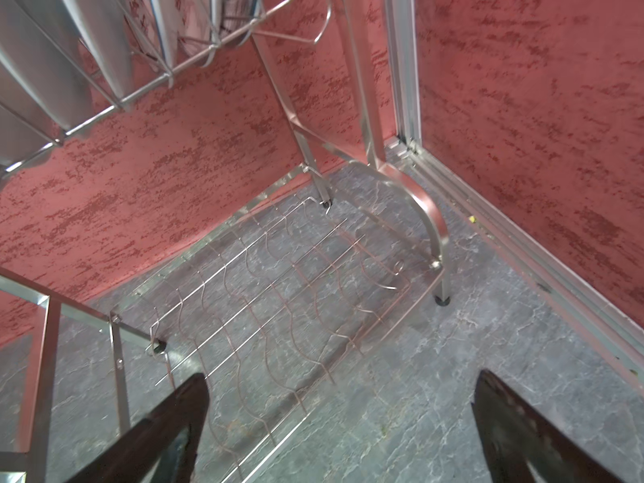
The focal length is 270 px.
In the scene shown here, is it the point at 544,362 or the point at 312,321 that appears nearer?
the point at 544,362

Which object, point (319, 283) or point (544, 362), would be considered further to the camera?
point (319, 283)

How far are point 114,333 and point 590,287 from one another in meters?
0.546

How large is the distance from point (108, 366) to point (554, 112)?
621mm

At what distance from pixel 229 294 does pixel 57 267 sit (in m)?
0.310

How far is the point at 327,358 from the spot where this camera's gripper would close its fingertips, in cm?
22.7

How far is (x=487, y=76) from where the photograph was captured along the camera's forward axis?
305 millimetres

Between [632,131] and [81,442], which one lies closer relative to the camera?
[632,131]

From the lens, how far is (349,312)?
13.02 inches

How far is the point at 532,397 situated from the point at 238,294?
35.5 centimetres

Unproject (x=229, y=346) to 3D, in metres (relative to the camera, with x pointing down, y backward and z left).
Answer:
(0.126, -0.361, 0.118)

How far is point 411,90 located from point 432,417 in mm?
444

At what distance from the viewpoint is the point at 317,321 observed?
1.111 ft

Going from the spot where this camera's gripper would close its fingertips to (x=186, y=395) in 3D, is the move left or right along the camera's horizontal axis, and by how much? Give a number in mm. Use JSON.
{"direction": "left", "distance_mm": 46}

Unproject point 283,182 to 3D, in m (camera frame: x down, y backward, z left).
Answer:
(-0.079, -0.390, 0.053)

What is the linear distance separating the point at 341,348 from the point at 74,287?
0.507 metres

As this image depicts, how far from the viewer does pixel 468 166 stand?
417 millimetres

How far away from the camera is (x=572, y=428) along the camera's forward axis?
0.210m

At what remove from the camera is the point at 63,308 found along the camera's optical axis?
296 mm

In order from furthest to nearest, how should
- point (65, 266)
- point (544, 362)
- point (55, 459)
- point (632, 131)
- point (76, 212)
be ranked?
point (65, 266)
point (76, 212)
point (55, 459)
point (544, 362)
point (632, 131)

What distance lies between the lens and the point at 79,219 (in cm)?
43.6

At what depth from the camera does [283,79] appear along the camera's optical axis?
402mm

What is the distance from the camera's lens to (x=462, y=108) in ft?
1.210

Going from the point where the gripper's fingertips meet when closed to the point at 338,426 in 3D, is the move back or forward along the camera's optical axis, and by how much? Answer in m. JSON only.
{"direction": "forward", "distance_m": 0.174}

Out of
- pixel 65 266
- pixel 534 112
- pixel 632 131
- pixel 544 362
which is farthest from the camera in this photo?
pixel 65 266

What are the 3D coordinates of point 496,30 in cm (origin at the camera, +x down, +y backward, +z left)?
(-20.4, -26.7, -18.2)

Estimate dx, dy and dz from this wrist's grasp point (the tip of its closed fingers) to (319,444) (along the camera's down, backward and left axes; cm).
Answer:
(13.5, -17.1, 0.6)
